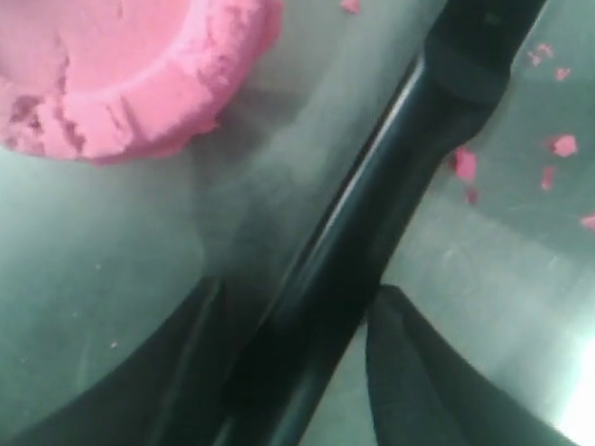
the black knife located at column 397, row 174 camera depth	0.107 m
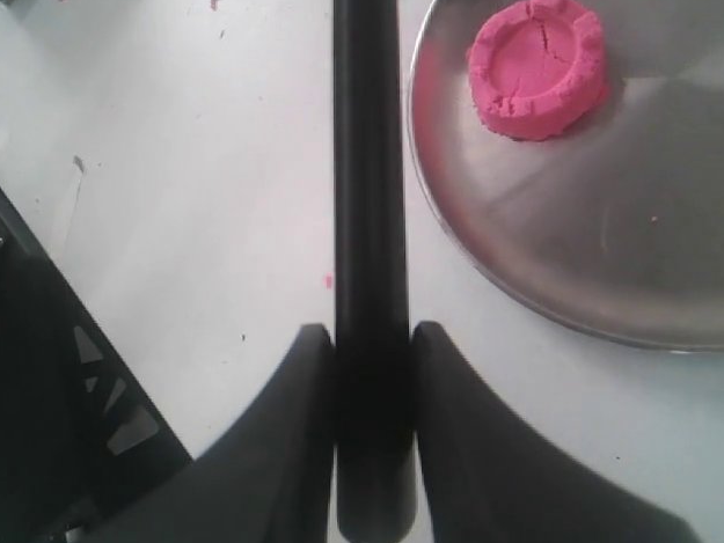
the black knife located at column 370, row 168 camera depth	0.116 m
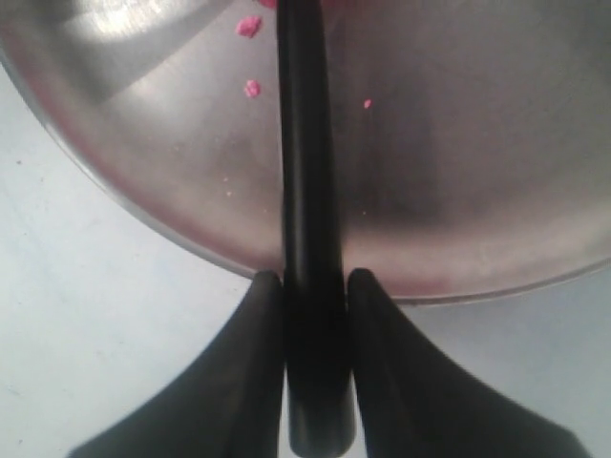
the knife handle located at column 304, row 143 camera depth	0.117 m
